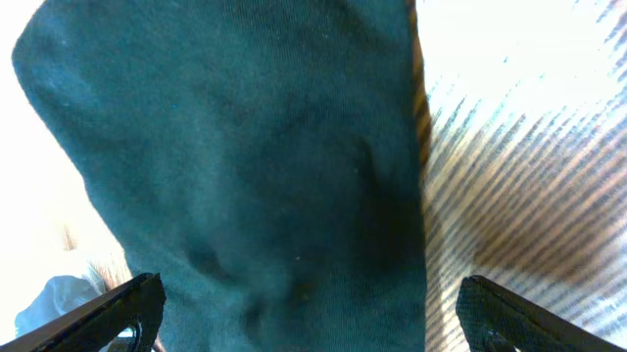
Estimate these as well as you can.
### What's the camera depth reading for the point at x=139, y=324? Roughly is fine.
83 mm.

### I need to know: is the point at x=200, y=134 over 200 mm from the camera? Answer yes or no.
No.

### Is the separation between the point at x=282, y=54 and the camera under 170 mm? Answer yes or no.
Yes.

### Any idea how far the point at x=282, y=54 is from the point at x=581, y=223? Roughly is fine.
92 mm.

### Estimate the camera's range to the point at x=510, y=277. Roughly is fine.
97 mm.

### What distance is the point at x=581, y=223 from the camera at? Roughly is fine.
82 mm.

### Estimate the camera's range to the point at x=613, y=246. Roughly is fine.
80 mm.

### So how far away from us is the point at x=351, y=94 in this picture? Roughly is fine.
94 mm.

